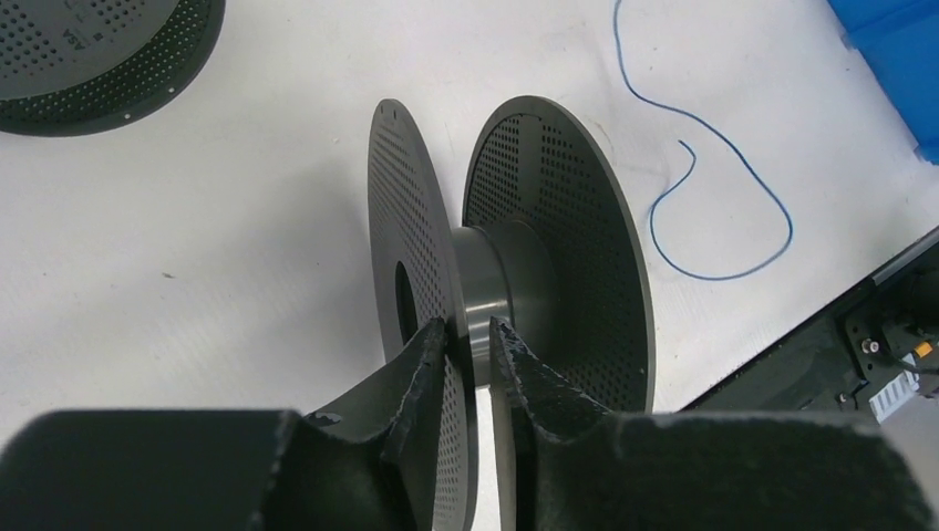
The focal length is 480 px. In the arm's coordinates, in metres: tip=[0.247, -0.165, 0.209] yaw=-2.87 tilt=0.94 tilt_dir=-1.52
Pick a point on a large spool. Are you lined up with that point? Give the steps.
Large spool: pixel (539, 266)
Spot straight below the gripper: (471, 330)
Offset right in the image ≈ 0.039 m
Offset up in the image ≈ 0.022 m
Image right, in the arm's axes = (cos(yaw), sin(yaw)) = (cos(-2.87), sin(-2.87)) = (-0.963, -0.268)
Image up, in the arm's axes = (-sin(yaw), cos(yaw)) = (0.268, -0.963)
Move = offset right × image right + offset up × image up = 0.039 × (-0.963, -0.268) + 0.022 × (0.268, -0.963) = (-0.032, -0.032) m
New position = tip + move = (0.247, -0.165) + (-0.032, -0.032) = (0.215, -0.197) m
Length of the move = √((-0.032)² + (-0.032)²) = 0.045 m
Lined up (within 0.02 m)? 0.045 ≥ 0.02, so no
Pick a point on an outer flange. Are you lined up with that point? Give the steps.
Outer flange: pixel (543, 183)
Spot straight below the gripper: (471, 330)
Offset right in the image ≈ 0.042 m
Offset up in the image ≈ 0.057 m
Image right, in the arm's axes = (cos(yaw), sin(yaw)) = (cos(-2.87), sin(-2.87)) = (-0.963, -0.268)
Image up, in the arm's axes = (-sin(yaw), cos(yaw)) = (0.268, -0.963)
Move = offset right × image right + offset up × image up = 0.042 × (-0.963, -0.268) + 0.057 × (0.268, -0.963) = (-0.025, -0.066) m
New position = tip + move = (0.247, -0.165) + (-0.025, -0.066) = (0.222, -0.231) m
Length of the move = √((-0.025)² + (-0.066)²) = 0.071 m
Lined up (within 0.02 m)? 0.071 ≥ 0.02, so no
